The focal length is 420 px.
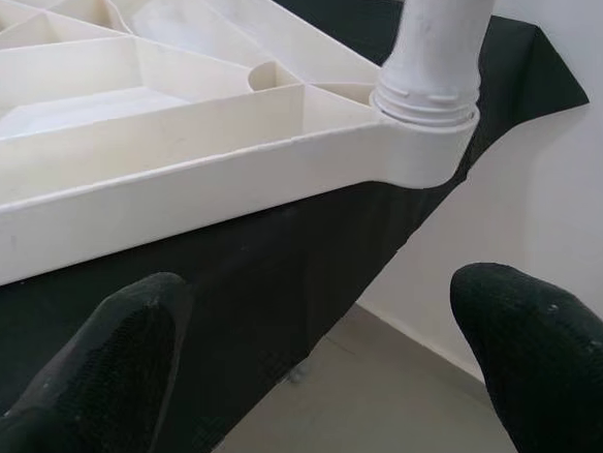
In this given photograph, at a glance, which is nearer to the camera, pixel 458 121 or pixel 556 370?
pixel 556 370

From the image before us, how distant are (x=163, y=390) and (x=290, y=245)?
15.7 centimetres

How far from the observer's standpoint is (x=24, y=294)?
7.16 inches

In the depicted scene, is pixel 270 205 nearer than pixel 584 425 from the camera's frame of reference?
No

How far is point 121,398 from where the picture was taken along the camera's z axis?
2.54 inches

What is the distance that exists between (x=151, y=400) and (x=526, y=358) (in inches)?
2.64

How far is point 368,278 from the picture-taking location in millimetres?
323

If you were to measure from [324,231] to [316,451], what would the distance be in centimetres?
70.1

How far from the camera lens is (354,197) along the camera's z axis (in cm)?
26.5

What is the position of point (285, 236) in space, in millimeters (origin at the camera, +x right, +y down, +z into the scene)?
(-9, 6, 231)

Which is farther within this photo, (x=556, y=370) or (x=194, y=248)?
(x=194, y=248)

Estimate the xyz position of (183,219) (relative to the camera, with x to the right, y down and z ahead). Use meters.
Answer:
(-0.059, -0.003, 0.208)

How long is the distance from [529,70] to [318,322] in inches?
16.57

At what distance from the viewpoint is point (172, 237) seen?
215 millimetres

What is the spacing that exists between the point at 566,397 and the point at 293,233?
0.176 meters

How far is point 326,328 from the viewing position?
302 millimetres

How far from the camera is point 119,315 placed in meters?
0.072

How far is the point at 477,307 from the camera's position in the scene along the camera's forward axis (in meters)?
0.089

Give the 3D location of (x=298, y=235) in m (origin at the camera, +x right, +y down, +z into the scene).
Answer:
(-0.002, 0.005, 0.238)

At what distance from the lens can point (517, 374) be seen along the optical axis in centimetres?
7.6

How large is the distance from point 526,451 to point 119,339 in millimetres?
73
